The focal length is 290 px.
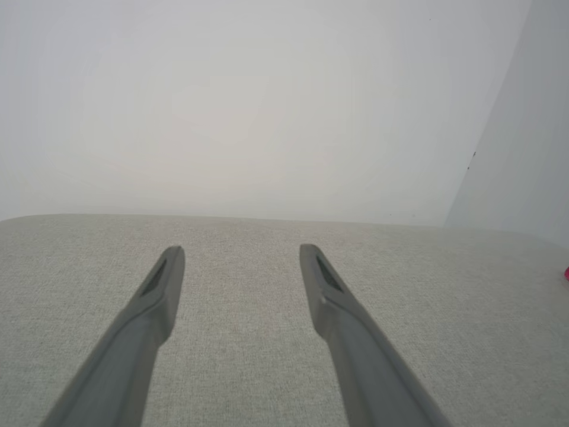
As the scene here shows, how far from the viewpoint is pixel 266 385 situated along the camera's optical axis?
0.232 meters

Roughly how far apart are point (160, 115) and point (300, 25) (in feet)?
1.025

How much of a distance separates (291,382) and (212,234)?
0.813 ft

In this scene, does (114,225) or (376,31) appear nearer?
(114,225)

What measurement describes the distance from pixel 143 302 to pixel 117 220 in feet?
1.435

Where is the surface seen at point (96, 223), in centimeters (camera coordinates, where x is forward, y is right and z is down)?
(43.1, -29.8, 1.6)

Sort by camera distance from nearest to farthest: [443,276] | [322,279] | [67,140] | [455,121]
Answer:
[322,279] < [443,276] < [67,140] < [455,121]

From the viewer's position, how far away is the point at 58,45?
17.36 inches

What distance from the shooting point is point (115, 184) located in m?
0.571

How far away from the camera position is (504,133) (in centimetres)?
75.6

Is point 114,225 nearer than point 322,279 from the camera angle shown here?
No

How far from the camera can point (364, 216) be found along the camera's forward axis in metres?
0.761

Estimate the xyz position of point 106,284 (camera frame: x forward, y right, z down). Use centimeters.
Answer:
(30.0, -19.4, 7.8)

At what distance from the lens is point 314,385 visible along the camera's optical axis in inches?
9.43

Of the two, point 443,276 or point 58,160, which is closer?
point 443,276

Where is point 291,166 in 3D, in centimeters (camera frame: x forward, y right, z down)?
(65.5, 1.7, -10.6)

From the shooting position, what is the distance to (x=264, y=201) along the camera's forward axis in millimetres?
674

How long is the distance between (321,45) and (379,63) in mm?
130

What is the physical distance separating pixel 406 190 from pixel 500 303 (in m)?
0.424

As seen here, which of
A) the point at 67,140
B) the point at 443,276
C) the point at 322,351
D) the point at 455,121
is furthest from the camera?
the point at 455,121

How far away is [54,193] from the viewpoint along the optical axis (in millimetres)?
545

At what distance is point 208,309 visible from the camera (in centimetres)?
28.9

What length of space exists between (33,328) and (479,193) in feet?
3.128
